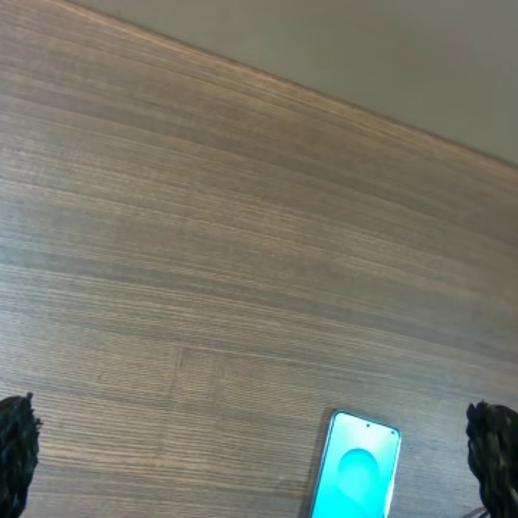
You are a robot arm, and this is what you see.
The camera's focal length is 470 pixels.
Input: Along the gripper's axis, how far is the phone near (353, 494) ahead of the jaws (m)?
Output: 0.200 m
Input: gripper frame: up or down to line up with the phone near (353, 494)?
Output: down
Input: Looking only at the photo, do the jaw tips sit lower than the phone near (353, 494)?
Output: no
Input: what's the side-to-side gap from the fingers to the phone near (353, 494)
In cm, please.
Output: right: 7.8 cm
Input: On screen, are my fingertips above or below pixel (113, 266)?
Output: below
